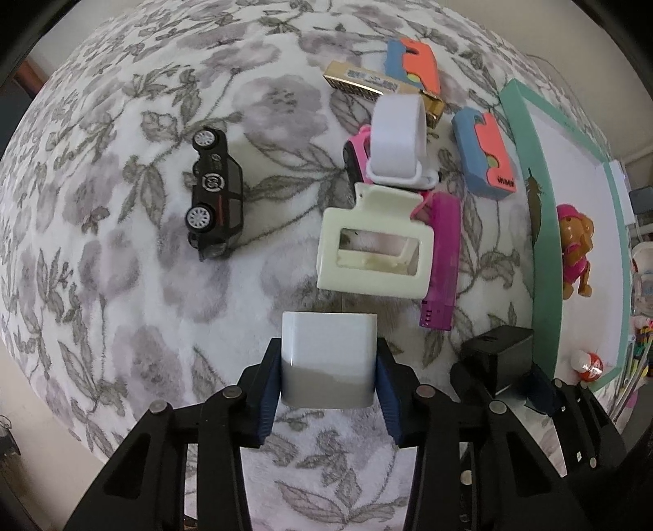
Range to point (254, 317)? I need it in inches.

5.0 in, roughly.

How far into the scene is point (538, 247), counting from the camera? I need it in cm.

About 13.8 cm.

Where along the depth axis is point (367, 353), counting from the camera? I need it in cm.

The depth is 10.3 cm.

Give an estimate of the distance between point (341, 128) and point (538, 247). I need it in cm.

Roughly 16.8 cm in a straight line.

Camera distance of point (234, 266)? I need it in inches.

Depth: 5.1 in.

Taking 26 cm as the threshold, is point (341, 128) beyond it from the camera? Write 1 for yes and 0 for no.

0

